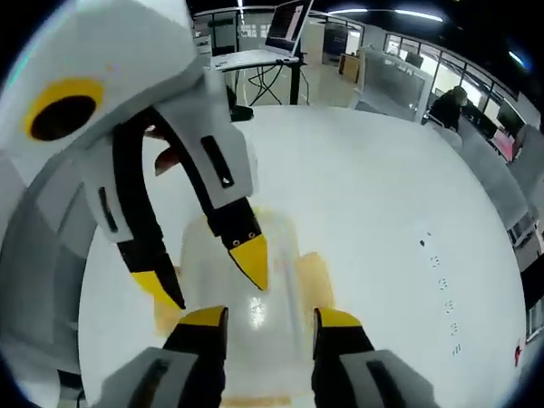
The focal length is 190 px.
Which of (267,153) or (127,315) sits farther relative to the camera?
(267,153)

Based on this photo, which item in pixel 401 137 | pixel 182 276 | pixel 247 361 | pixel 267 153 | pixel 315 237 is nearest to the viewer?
pixel 247 361

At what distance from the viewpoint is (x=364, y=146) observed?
1.371 ft

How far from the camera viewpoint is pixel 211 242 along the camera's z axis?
247mm

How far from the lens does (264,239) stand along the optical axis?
0.342ft

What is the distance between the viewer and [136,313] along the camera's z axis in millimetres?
173

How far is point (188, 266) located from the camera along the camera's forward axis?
22.4 centimetres

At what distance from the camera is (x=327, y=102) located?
7.851 feet

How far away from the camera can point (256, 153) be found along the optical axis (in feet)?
1.224

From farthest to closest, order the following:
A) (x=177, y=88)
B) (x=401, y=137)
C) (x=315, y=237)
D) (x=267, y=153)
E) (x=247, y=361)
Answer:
(x=401, y=137)
(x=267, y=153)
(x=315, y=237)
(x=247, y=361)
(x=177, y=88)

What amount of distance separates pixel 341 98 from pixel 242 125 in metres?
2.921

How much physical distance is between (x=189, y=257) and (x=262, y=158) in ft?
0.748

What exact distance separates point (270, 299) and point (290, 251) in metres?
0.069

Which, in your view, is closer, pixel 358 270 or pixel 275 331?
pixel 275 331

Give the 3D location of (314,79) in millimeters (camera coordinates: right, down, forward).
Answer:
(870, -2570, 3244)

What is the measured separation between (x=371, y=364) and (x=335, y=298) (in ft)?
0.576

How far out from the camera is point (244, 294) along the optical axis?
20.5 cm

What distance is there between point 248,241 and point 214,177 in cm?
4.0

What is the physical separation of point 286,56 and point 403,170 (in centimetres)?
47.5

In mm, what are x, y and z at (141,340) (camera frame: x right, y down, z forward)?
(-164, 169, 151)

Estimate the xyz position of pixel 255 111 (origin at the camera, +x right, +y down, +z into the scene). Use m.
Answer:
(-0.047, -0.269, 0.509)

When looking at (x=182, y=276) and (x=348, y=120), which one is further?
(x=348, y=120)

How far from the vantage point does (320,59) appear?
13.296 feet
